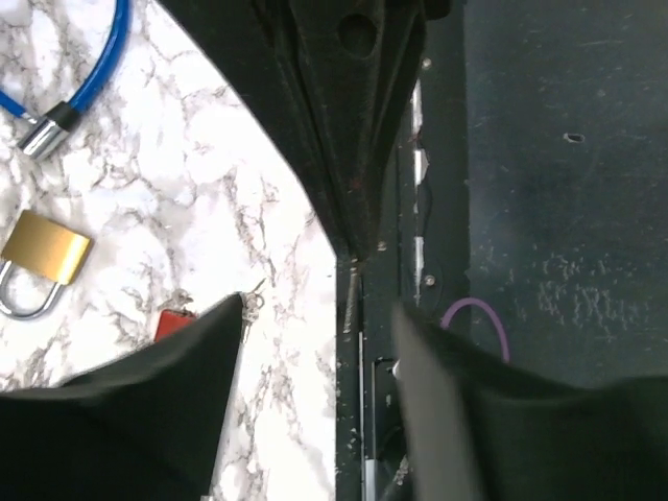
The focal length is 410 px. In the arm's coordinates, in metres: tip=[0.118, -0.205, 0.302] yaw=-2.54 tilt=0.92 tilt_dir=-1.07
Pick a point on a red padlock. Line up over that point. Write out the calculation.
Red padlock: at (174, 318)
Going straight down, the gripper lands at: (297, 284)
Error right in the picture ≈ -0.121 m
Error up in the picture ≈ -0.032 m
Picture right, in the arm's axes = (cos(yaw), sin(yaw)) = (cos(-2.54), sin(-2.54)) = (-0.824, -0.566)
Picture up, in the arm's axes = (-sin(yaw), cos(yaw)) = (0.566, -0.824)
Move = error right * picture right + error up * picture up = -0.121 * (-0.824, -0.566) + (-0.032) * (0.566, -0.824) = (0.082, 0.095) m
Target = tip + move = (0.118, -0.205) + (0.082, 0.095) = (0.200, -0.110) m
Length of the move = sqrt(0.082^2 + 0.095^2) = 0.125 m
Already lined up (within 0.02 m)? 0.125 >= 0.02, so no
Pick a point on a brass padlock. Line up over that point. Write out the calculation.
Brass padlock: at (43, 247)
Going straight down, the gripper lands at: (297, 284)
Error right in the picture ≈ -0.241 m
Error up in the picture ≈ 0.037 m
Picture right, in the arm's axes = (cos(yaw), sin(yaw)) = (cos(-2.54), sin(-2.54)) = (-0.824, -0.566)
Picture up, in the arm's axes = (-sin(yaw), cos(yaw)) = (0.566, -0.824)
Move = error right * picture right + error up * picture up = -0.241 * (-0.824, -0.566) + 0.037 * (0.566, -0.824) = (0.220, 0.106) m
Target = tip + move = (0.118, -0.205) + (0.220, 0.106) = (0.338, -0.099) m
Length of the move = sqrt(0.220^2 + 0.106^2) = 0.244 m
Already lined up (within 0.02 m)? 0.244 >= 0.02, so no
